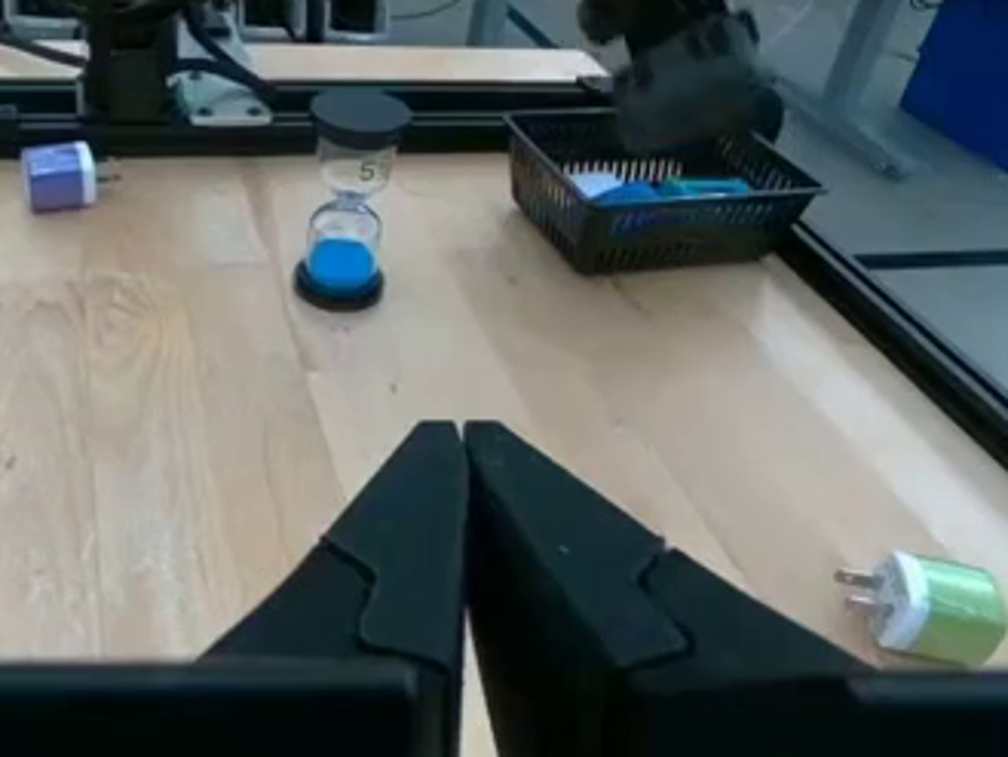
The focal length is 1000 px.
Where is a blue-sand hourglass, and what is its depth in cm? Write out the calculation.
Pixel: (360, 114)
Edge pixels: (341, 311), (362, 91)
Apparent size = √((362 − 341)² + (311 − 91)²) = 221 px
True size ≈ 10.7 cm
Depth = focal length × true size ÷ apparent size = 1000 × 10.7 ÷ 221 = 48.4 cm
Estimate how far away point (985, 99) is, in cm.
290.5
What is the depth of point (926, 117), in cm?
311.4
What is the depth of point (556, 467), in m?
0.09
